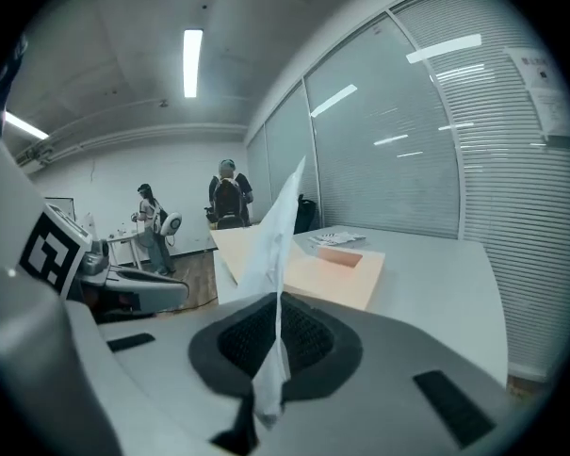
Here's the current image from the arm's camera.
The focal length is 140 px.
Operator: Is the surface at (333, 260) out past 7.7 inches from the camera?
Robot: yes
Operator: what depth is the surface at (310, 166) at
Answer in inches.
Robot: 53.5 inches
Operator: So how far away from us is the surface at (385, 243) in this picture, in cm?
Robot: 61.1 centimeters
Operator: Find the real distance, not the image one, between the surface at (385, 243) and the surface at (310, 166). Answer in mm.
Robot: 1048 millimeters
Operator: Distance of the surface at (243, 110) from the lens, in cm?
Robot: 232.3 centimeters
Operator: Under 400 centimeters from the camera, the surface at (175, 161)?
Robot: yes
